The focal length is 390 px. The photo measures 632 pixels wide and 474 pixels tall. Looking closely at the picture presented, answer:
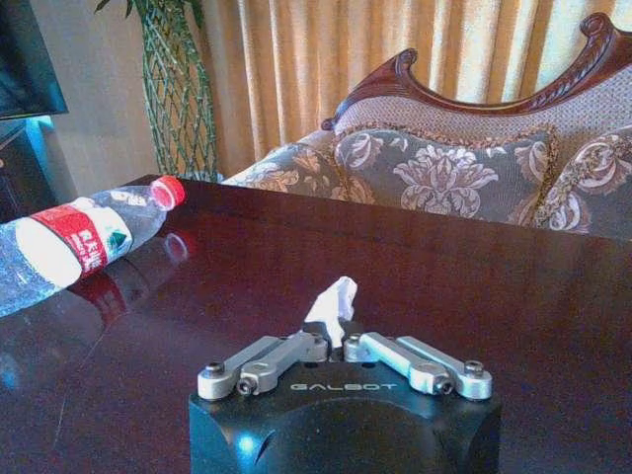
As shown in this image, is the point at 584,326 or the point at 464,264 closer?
the point at 584,326

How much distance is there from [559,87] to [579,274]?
4.138 feet

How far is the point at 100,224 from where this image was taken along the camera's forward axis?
1.034ft

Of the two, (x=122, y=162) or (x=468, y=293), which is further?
(x=122, y=162)

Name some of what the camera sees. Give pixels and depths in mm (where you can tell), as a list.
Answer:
- bottle (74, 238): 296 mm
- crumpled white paper scrap (335, 300)

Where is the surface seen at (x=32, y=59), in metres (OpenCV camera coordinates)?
(-1.251, -0.802, 1.717)

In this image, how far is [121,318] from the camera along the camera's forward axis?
0.279m

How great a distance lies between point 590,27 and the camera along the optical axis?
117.6 centimetres

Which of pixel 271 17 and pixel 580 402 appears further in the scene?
pixel 271 17

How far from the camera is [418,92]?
1.441 m

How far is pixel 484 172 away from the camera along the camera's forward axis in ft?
3.941

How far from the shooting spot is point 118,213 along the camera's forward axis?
0.331 meters

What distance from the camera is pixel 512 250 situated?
1.062 feet

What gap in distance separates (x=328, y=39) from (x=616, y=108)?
1372 mm

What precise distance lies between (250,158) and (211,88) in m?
0.492

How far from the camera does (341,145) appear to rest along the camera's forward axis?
1372mm

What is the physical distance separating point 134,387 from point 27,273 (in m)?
0.126

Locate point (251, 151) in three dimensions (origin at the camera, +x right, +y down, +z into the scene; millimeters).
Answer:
(-395, -572, 2539)
